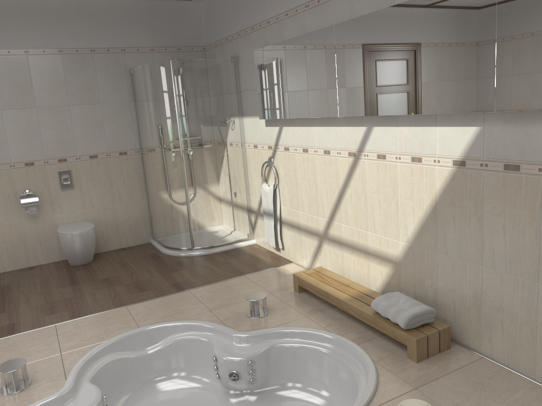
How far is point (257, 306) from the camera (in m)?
3.197
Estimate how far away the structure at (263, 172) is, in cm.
436.4
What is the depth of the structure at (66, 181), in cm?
482.9
